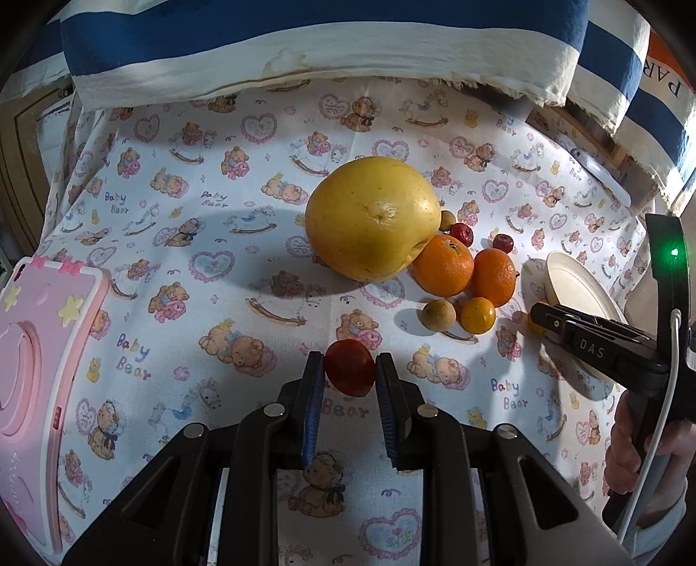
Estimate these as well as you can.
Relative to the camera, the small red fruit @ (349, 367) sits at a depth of 113 millimeters.
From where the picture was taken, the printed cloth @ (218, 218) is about 213 millimeters away.
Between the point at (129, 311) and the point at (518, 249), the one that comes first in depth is the point at (129, 311).
